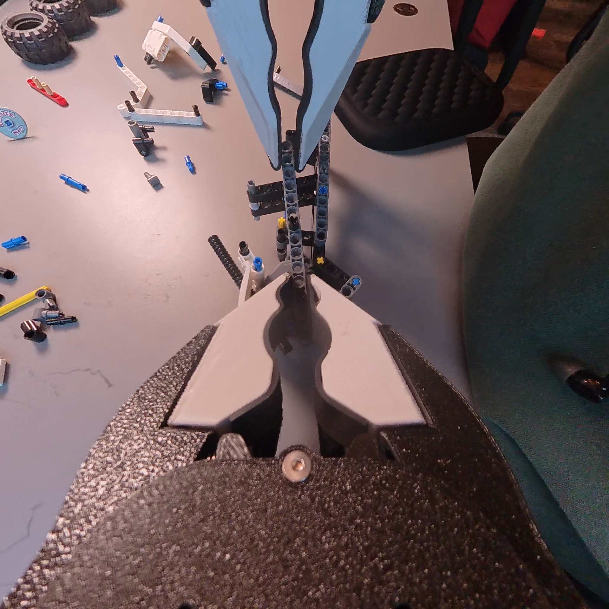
Which lies at the greater depth: the point at x=474, y=433 or the point at x=409, y=135?
Answer: point at x=409, y=135
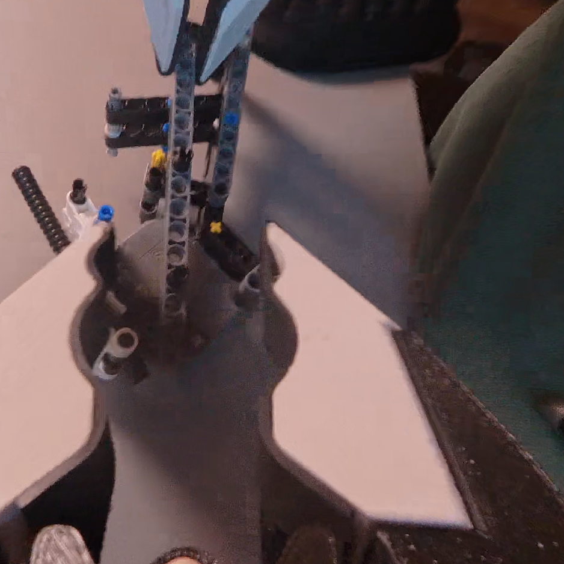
Which lies at the greater depth: the point at x=309, y=375 or the point at x=34, y=77?
Answer: point at x=34, y=77
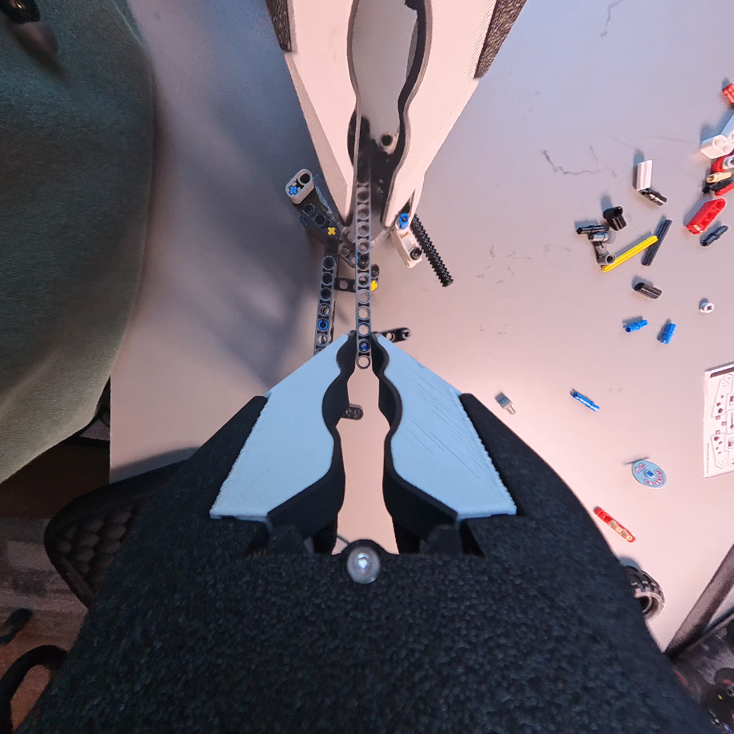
Which lies at the greater depth: the point at x=130, y=5 or the point at x=254, y=419?
Answer: point at x=130, y=5
